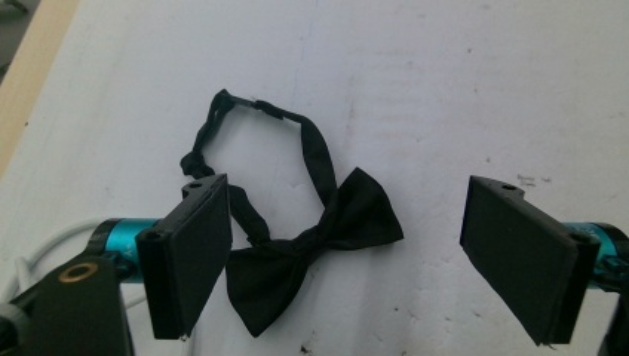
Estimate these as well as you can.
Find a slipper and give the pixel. I'd need a view that shows the slipper, and this one doesn't.
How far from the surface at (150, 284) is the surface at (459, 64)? They're about 195 millimetres apart.
